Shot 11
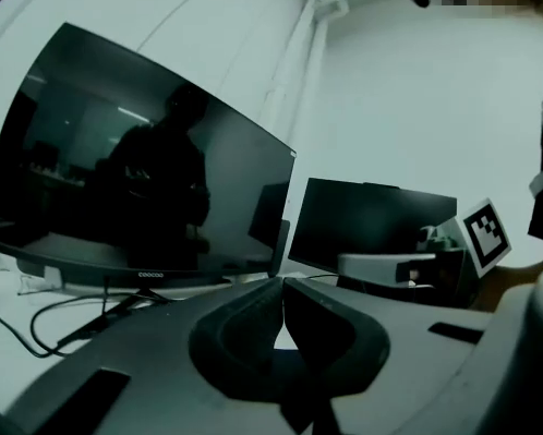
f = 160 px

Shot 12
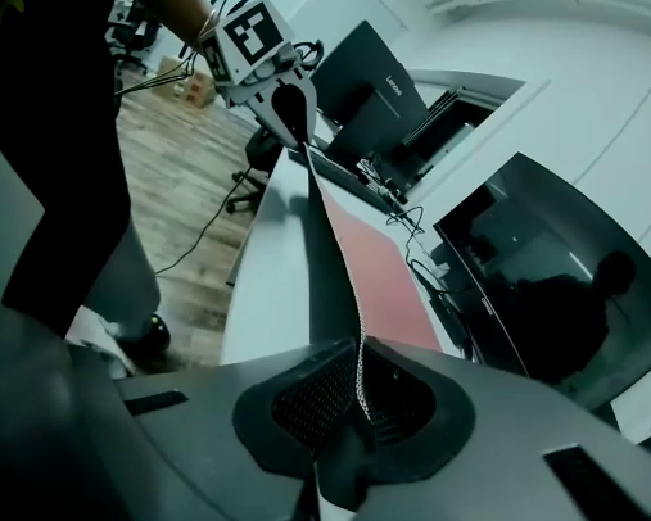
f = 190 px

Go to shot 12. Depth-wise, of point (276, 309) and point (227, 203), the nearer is point (276, 309).
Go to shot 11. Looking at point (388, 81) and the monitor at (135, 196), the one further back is point (388, 81).
